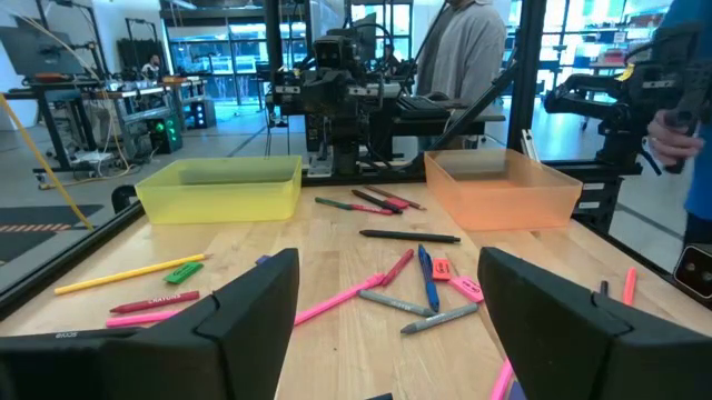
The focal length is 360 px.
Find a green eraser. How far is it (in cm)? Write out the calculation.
Position in the image: (186, 270)
Edge pixels: (168, 283), (197, 262)
Size in the image = √((197 - 168)² + (283 - 262)²) = 36 px
Physical size ≈ 4.2 cm
Distance = focal length × physical size / size in the image = 360 × 4.2 / 36 = 42.0 cm
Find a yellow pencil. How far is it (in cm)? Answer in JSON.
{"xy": [128, 273], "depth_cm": 44.5}
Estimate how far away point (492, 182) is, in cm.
74.9
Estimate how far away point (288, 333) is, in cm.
9.4
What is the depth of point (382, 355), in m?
0.317
